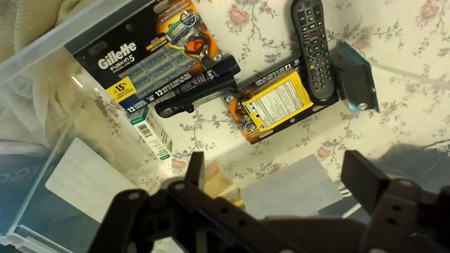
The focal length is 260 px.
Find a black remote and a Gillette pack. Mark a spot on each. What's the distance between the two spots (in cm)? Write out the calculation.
Black remote: pixel (316, 52), depth ≈ 42.7 cm
Gillette pack: pixel (140, 59), depth ≈ 41.9 cm
Difference across the image ≈ 28.8 cm
Depth difference = 42.7 − 41.9 = 0.8 cm
Straight-line distance = √(difference across the image² + depth difference²) = √(28.8² + 0.8²) = 28.8 cm
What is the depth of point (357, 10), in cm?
43.3
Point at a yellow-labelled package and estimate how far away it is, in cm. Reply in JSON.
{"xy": [277, 100], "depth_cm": 46.6}
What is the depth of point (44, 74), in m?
0.39
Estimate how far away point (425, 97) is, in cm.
54.4
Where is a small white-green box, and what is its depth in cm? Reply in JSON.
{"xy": [150, 135], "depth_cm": 48.1}
